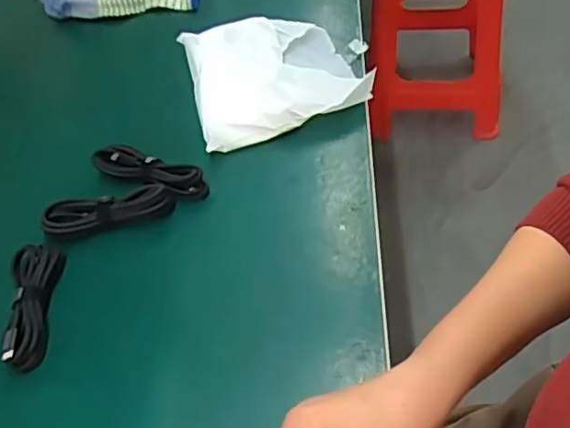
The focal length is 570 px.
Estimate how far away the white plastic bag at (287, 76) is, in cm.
58.3
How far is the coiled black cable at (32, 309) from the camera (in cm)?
44.3
